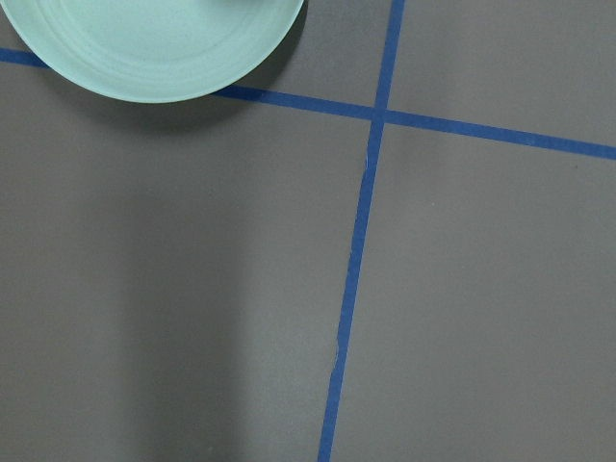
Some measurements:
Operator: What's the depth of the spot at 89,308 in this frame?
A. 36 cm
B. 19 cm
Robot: A
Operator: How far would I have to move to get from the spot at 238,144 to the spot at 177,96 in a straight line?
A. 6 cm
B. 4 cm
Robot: A
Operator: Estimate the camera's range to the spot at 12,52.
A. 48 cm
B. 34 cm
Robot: B
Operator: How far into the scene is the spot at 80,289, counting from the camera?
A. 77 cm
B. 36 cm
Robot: B
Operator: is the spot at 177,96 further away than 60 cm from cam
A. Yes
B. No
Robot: B
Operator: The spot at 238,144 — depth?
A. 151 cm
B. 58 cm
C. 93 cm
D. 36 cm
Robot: D
